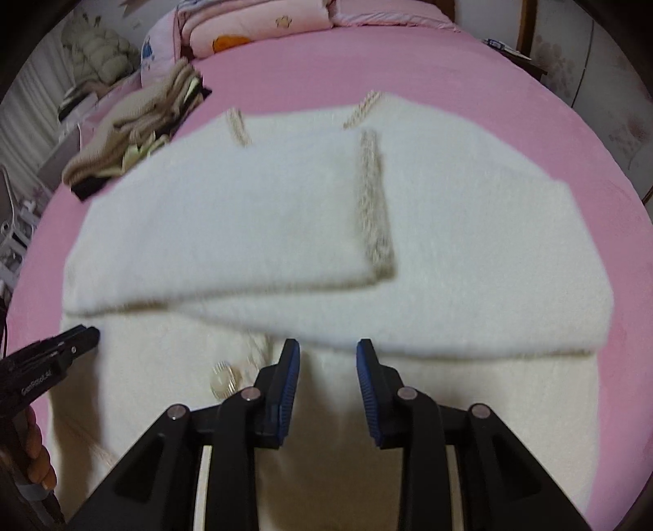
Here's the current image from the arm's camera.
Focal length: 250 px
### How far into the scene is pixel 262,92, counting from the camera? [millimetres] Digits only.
310

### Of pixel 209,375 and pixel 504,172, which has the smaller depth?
pixel 209,375

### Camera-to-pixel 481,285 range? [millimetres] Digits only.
126

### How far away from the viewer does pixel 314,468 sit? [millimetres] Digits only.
95

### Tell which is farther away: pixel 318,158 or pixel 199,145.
pixel 199,145

